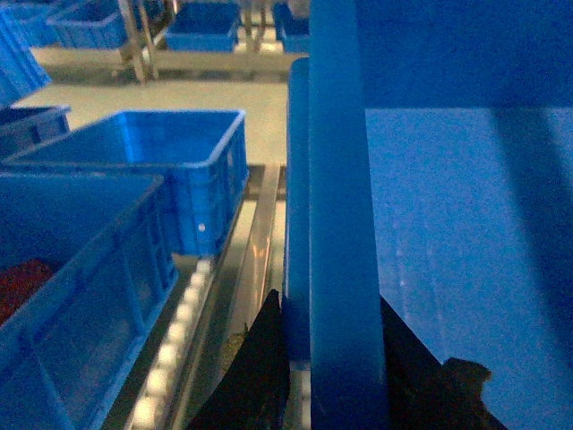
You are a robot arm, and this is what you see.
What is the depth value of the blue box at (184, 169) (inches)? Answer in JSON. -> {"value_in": 20.5}
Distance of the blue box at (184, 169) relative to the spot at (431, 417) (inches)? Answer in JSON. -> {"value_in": 19.9}
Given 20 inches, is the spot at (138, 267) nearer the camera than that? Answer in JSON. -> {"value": true}
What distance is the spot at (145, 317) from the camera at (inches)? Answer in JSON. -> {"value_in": 18.0}
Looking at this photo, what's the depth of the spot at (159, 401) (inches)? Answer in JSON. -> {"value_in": 15.2}
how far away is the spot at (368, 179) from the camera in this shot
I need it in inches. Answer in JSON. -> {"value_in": 3.4}
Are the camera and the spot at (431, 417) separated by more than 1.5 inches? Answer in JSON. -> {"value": true}
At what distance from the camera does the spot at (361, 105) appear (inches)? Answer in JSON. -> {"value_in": 3.8}
